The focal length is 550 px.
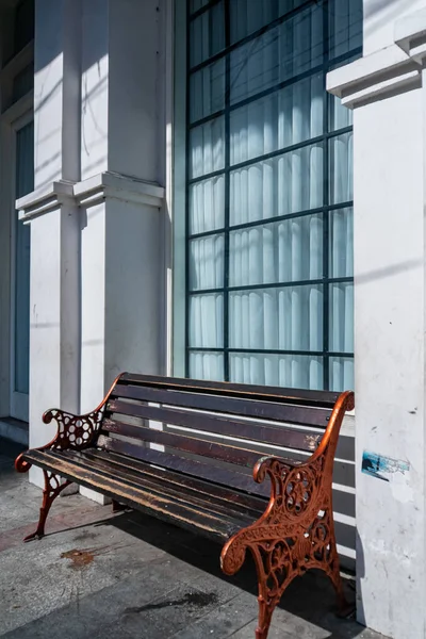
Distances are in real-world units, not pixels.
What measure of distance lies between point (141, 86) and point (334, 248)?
2.33m

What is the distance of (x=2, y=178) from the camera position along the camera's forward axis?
7.04 metres

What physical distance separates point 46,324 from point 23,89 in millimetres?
3524

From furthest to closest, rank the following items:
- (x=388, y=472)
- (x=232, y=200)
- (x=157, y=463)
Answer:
1. (x=232, y=200)
2. (x=157, y=463)
3. (x=388, y=472)

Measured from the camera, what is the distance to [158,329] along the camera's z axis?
15.3 feet

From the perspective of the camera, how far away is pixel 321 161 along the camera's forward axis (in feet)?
11.8

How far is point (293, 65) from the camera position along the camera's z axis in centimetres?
379

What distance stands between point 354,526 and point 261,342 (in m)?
1.40

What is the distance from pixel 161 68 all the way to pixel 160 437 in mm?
3160

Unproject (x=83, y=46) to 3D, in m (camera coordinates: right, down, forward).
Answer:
(-1.12, -2.36, 4.71)

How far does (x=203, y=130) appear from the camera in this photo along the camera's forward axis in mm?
4469

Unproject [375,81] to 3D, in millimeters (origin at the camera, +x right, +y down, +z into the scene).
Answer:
(750, -1099, 2521)

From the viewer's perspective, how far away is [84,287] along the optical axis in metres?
4.60

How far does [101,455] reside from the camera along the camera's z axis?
376 centimetres

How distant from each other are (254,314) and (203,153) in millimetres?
1443

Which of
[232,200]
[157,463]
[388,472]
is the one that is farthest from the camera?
[232,200]

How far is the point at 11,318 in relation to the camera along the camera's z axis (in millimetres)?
6922

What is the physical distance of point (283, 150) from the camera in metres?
3.82

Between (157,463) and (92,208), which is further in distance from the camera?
(92,208)

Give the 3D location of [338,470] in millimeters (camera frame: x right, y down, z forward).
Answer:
(725, 873, 3162)

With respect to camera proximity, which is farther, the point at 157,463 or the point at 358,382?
the point at 157,463

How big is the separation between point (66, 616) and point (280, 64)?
367 centimetres

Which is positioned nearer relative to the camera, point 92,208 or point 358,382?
point 358,382
